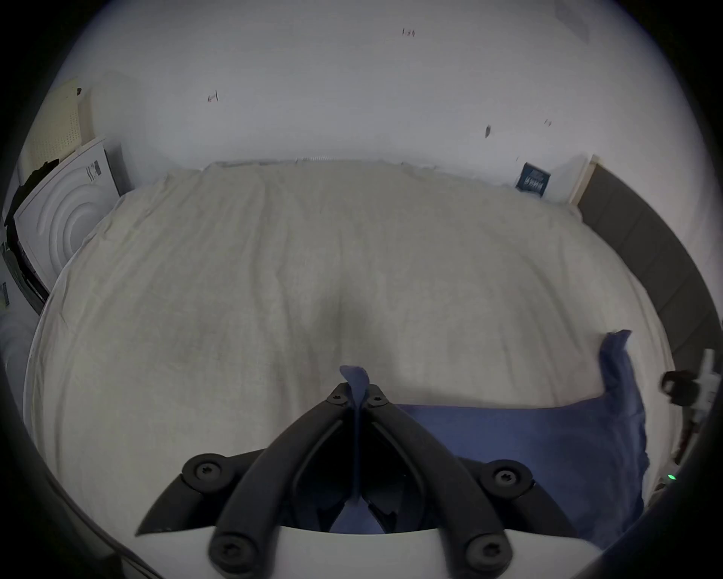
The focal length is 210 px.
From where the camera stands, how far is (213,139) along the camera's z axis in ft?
1.43

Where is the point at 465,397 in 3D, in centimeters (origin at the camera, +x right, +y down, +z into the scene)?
(11.0, 11.3, 19.1)

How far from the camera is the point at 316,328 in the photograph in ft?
0.81

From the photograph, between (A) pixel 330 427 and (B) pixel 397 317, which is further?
(B) pixel 397 317

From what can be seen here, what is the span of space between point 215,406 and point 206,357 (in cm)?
6.6

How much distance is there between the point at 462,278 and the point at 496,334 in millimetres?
97

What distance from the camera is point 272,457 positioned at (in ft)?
0.16

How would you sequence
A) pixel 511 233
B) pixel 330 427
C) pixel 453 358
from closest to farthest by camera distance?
pixel 330 427 → pixel 453 358 → pixel 511 233

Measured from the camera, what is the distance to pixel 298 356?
22.2 centimetres

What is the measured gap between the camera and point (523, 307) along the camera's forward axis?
26.1 cm

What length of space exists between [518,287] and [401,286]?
0.649 feet

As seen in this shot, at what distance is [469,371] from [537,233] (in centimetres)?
40.7

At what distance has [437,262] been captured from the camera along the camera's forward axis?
31.6 centimetres

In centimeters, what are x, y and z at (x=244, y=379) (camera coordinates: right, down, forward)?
(-12.9, 9.8, 20.0)

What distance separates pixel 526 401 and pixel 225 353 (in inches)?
14.34

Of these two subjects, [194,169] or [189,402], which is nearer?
[189,402]

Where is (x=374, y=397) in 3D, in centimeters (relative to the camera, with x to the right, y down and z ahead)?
(0.6, 4.9, 9.0)

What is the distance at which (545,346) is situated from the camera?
22.1 cm

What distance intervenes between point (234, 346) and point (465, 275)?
332 mm

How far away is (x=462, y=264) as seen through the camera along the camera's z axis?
12.38 inches

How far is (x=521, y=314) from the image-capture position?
0.25 m

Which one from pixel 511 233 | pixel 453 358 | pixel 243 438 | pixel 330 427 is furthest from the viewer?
pixel 511 233
